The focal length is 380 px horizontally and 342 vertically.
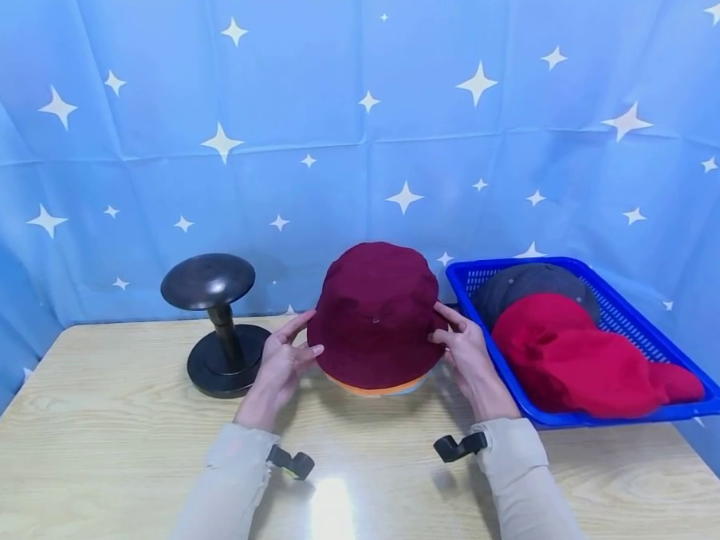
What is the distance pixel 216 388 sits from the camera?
589 millimetres

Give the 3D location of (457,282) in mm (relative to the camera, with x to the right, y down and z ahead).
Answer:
(174, 24, 690)

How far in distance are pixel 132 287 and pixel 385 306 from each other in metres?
0.495

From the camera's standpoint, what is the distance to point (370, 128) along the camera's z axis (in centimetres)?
56.3

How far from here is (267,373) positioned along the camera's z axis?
1.622 feet

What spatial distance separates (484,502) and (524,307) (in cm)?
28.9

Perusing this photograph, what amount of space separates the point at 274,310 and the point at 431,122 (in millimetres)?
456

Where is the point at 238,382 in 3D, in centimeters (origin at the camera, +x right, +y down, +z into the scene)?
(-19.7, 20.1, 59.6)

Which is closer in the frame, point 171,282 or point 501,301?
point 171,282

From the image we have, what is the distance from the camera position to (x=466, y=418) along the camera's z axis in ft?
1.898

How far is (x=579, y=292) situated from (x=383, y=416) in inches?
14.64

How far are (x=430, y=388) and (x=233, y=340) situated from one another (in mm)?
330

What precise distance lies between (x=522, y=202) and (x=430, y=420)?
1.427 feet

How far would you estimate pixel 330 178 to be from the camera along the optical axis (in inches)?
23.47

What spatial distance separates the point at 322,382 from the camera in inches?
24.19

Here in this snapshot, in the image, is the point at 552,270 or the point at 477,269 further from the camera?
the point at 477,269

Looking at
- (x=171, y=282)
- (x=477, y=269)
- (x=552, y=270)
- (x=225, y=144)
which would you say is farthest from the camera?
(x=477, y=269)

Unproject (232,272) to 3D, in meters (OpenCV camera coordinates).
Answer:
(-0.173, 0.003, 0.498)

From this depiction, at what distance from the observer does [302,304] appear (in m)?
0.731

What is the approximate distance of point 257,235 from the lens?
2.084 ft

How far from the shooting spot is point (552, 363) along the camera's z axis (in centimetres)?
47.2

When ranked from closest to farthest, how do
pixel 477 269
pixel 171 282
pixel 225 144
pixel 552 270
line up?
pixel 171 282 < pixel 225 144 < pixel 552 270 < pixel 477 269

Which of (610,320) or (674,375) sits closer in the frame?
(674,375)
